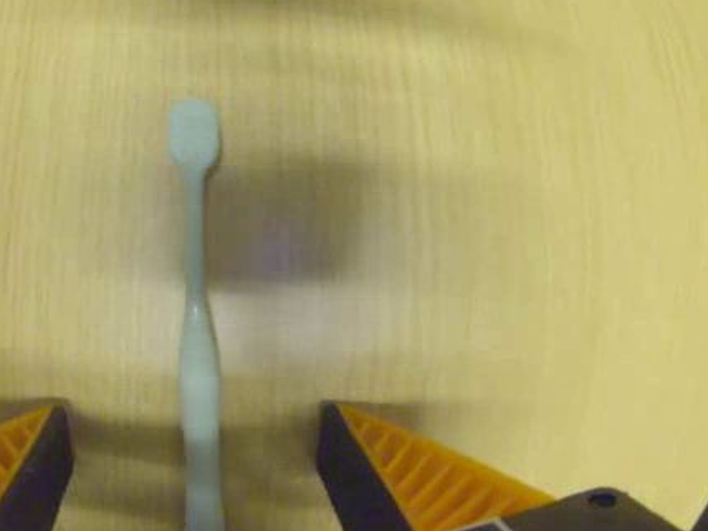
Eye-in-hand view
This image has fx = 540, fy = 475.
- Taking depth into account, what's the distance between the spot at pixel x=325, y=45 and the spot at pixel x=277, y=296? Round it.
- 9 centimetres
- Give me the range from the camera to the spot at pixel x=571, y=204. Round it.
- 18 centimetres
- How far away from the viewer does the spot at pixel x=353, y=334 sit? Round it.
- 16 centimetres
